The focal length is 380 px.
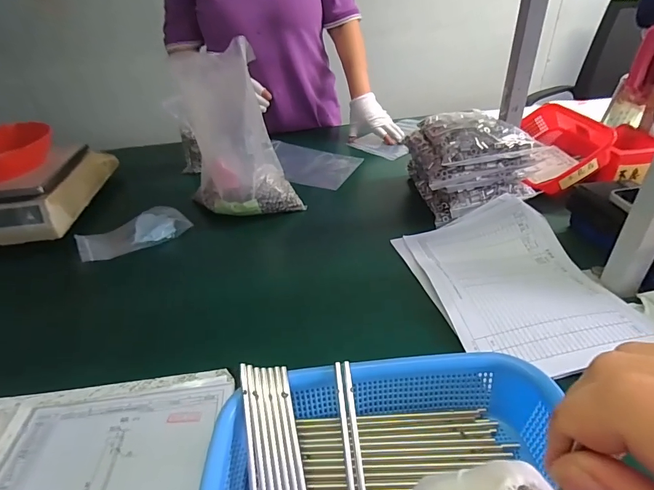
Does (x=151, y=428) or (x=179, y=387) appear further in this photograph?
(x=179, y=387)

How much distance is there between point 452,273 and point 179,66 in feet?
1.86

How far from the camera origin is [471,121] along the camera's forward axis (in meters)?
0.63

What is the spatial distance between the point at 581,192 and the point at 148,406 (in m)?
0.64

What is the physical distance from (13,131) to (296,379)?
77.0 cm

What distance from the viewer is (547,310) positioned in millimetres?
461

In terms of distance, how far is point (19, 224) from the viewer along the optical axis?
24.85 inches

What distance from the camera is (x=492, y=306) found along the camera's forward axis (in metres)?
0.48

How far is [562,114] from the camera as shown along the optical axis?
740mm

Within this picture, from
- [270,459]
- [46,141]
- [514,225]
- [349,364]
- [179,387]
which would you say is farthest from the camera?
[46,141]

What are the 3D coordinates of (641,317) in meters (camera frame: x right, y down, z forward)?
(0.351, 0.081, 0.430)

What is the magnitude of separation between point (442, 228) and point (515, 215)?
0.363 feet

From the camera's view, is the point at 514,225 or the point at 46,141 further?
the point at 46,141

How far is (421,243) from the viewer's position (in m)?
0.61

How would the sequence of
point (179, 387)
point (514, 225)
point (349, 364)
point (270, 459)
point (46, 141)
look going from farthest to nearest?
point (46, 141) → point (514, 225) → point (179, 387) → point (349, 364) → point (270, 459)

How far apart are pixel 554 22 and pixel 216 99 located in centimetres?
149.5

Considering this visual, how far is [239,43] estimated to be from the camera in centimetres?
61.1

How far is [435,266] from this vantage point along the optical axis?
1.824 ft

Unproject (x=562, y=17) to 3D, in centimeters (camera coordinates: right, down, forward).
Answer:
(90.5, -87.7, 148.1)

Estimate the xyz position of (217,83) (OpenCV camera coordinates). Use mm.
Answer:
(-186, -273, 650)

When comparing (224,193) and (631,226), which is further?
(224,193)

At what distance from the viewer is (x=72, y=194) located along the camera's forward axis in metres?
0.69

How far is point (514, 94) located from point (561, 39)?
1203 millimetres
